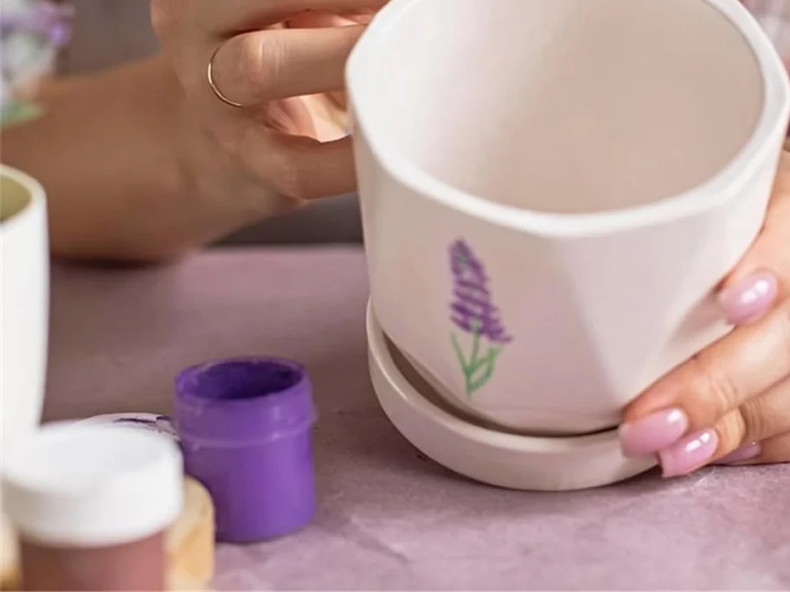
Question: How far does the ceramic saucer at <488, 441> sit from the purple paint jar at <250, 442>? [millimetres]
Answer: around 57 millimetres

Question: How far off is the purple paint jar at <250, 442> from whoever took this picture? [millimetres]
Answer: around 450 millimetres

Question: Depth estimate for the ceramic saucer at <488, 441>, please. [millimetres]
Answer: around 475 millimetres

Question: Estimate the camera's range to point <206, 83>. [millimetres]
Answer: around 550 millimetres

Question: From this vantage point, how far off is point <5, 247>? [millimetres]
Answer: around 424 millimetres

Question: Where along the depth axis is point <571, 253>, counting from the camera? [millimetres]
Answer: around 423 millimetres

